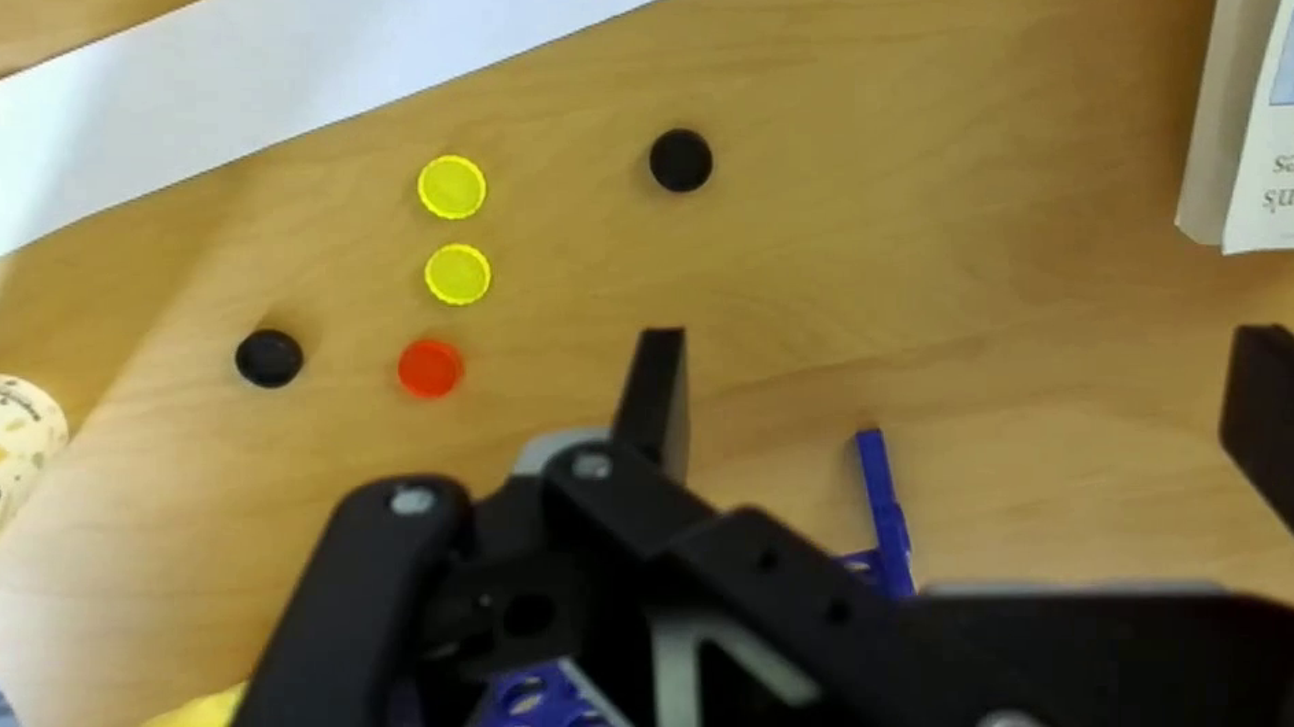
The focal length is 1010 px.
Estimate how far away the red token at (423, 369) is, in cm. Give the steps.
Real size ≈ 3.6 cm
Edge pixels: (397, 369), (464, 369)
Size in pixels = 464 − 397 = 67 px
Distance from the camera = focal length × real size ÷ size in pixels = 1010 × 3.6 ÷ 67 = 54.3 cm
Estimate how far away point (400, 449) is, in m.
0.56
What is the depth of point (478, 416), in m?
0.56
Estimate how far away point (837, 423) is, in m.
0.58
